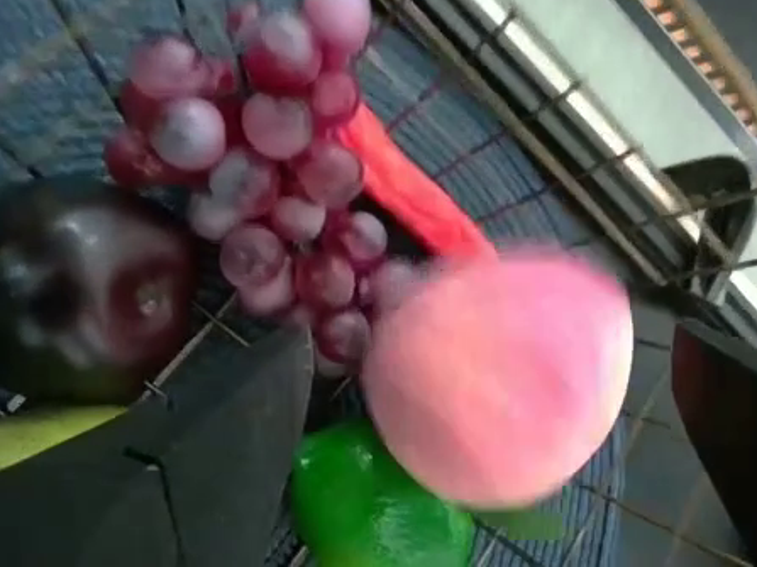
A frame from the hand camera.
From the camera's viewpoint, should the dark round fruit at (65, 297) be moved left or right to close the sideways gap to the blurred pink peach? -> Right.
Which of the dark round fruit at (65, 297) or the orange-red carrot leaves more empty space between itself and the top of the image? -> The dark round fruit.
Which side, left or right, should the arm veer to avoid clipping the blurred pink peach? -> Left.
If a vertical crop line were drawn between the dark round fruit at (65, 297) and the orange-red carrot, which side, left or right, should you keep to retain the dark round fruit at (65, 297)? -> Left.
Suppose the picture is drawn on a screen starting at its bottom row. Which shows up first, the dark round fruit at (65, 297) or the orange-red carrot? -> The dark round fruit.
